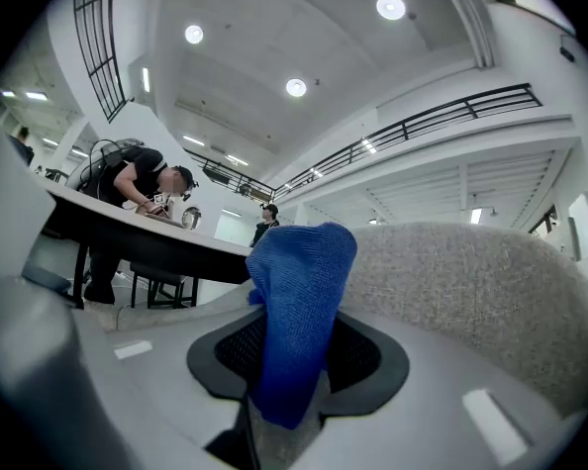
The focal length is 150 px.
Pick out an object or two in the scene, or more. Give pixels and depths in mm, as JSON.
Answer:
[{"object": "cloth", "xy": [300, 305], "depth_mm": 70}]

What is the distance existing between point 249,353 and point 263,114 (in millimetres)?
6887

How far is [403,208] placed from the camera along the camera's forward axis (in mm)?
3318

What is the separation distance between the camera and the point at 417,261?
0.317 feet

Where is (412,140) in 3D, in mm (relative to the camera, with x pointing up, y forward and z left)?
(1468, 1684, -1794)

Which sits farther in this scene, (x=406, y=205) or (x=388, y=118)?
(x=406, y=205)

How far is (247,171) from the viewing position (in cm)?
871.7

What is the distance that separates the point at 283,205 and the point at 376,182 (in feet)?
10.190

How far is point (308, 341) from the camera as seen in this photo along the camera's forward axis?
0.070 m

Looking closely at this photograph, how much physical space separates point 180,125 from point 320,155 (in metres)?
7.298

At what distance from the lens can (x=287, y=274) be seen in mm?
74

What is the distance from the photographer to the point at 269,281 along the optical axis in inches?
2.98

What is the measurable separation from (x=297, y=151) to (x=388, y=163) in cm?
446.1

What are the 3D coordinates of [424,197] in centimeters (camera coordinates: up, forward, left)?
(84.5, 261.5, -287.5)

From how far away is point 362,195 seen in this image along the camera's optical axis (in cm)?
297.4

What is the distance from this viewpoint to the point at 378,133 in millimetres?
2531

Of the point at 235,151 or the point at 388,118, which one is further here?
the point at 235,151

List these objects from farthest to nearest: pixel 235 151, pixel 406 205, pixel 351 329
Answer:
pixel 235 151
pixel 406 205
pixel 351 329
